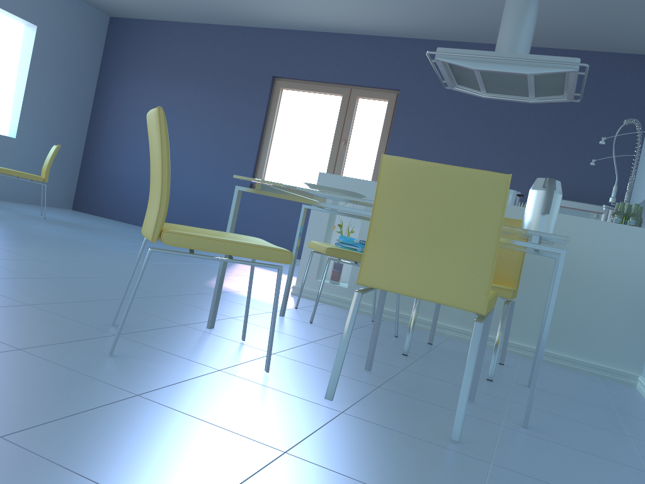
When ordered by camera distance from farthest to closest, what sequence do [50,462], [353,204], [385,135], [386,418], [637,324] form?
1. [385,135]
2. [637,324]
3. [353,204]
4. [386,418]
5. [50,462]

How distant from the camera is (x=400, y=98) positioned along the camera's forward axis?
5636 millimetres

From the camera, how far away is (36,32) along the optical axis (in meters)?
6.20

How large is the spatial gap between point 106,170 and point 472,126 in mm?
4451

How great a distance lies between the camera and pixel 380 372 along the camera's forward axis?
2.01 m

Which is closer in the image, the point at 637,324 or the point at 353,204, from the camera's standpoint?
the point at 353,204

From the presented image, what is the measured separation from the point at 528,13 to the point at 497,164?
6.77ft

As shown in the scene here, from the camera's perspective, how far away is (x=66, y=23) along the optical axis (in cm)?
653

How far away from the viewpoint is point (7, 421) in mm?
1032

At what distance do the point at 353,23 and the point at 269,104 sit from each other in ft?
4.24

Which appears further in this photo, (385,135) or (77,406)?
(385,135)

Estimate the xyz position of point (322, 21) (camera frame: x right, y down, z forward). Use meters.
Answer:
(0.00, -2.24, 5.67)

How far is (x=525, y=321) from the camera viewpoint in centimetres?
304

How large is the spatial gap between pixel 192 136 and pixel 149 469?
593 cm

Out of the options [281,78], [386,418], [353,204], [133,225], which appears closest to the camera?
[386,418]

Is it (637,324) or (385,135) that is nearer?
(637,324)

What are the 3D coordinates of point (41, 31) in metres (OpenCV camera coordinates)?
(-3.15, -2.35, 6.26)

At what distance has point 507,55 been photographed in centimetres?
317

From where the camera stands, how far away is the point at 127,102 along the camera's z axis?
691 cm

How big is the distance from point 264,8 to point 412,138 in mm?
2008

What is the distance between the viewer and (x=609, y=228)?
2.91 m

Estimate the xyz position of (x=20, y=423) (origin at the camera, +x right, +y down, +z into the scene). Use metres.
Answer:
(-0.56, 0.34, 1.04)

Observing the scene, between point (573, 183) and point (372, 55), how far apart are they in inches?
92.5
